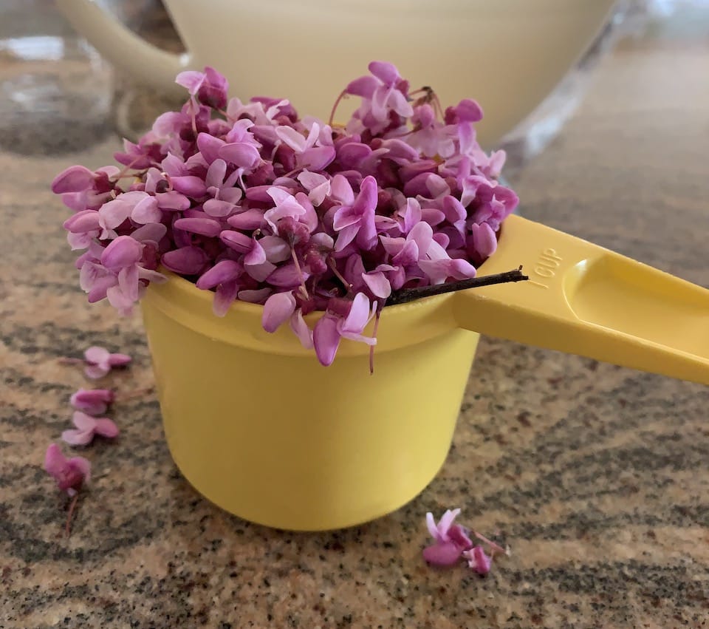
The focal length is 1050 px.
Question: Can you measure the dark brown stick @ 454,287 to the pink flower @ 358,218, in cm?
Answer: 2.7 cm

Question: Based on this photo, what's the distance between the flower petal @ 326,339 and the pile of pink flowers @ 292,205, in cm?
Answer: 3.0 cm

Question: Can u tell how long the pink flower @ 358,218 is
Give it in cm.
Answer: 1.8 cm

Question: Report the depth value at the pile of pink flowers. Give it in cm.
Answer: 22.7 cm

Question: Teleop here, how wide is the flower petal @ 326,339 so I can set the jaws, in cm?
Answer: 0.6 cm

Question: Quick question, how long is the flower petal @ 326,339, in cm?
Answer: 1.1 cm

